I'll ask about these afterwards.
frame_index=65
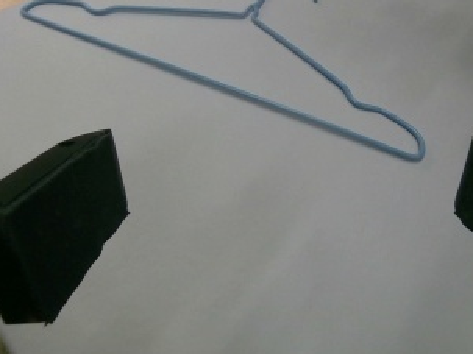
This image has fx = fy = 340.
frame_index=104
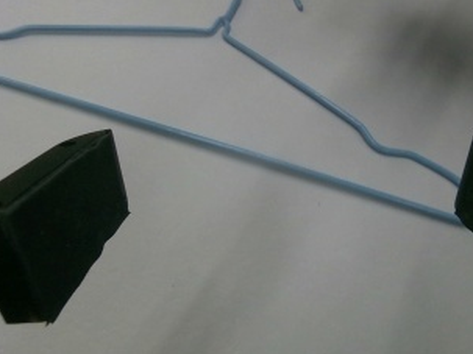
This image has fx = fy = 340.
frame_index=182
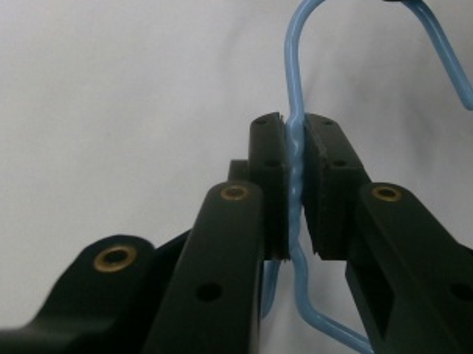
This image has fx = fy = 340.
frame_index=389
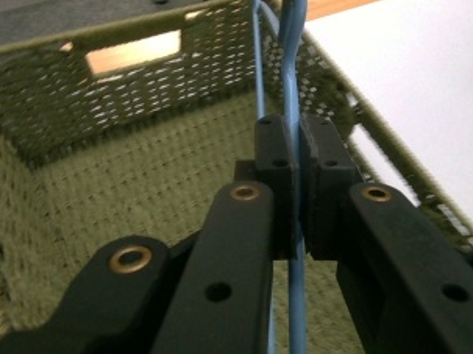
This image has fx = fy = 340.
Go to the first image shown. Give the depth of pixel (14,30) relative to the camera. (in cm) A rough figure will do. It's roughly 34 centimetres from the lens.
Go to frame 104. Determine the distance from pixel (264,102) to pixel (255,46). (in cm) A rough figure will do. Straight line: 6 centimetres.
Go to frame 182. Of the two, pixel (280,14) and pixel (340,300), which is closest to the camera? Pixel (340,300) is closest.
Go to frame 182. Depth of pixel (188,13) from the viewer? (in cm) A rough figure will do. The depth is 15 centimetres.
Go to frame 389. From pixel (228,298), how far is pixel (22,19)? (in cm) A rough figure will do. That's roughly 148 centimetres.
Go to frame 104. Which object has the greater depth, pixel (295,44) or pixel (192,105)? Pixel (295,44), I'd say.
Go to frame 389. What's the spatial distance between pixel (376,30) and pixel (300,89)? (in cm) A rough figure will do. Just about 24 centimetres.
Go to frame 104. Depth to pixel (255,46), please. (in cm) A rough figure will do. Close to 26 centimetres.
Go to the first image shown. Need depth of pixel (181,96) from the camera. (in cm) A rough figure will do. It's roughly 29 centimetres from the lens.
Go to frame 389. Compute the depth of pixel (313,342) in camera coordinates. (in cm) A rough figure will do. I'd say 27 centimetres.
